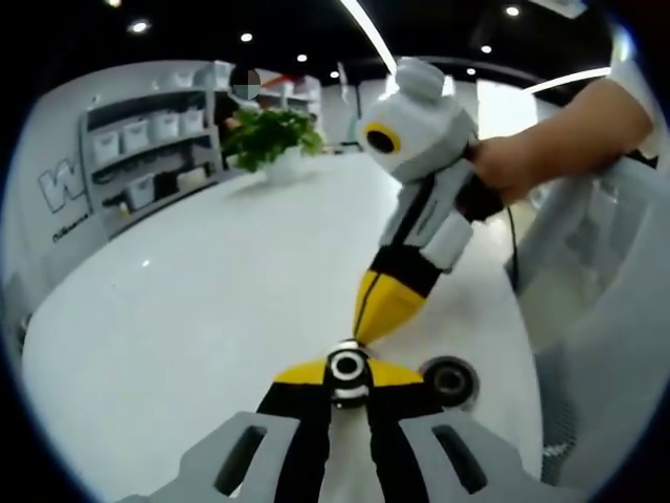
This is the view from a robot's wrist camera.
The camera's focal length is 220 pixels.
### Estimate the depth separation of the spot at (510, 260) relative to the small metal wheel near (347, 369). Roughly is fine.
~11cm.

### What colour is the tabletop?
The tabletop is white.

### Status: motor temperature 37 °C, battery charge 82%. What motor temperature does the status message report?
The motor temperature is 37 °C.

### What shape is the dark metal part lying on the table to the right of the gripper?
Round, like a ring

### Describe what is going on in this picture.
A gripper at the bottom of the view holds a small round metal part over a tabletop, while a person's arm steadies another gripper-like device whose tip reaches toward the same part. A second round part rests on the table to the right. Behind them are a leafy plant, shelves with bins, and a dark ceiling with bright lights.

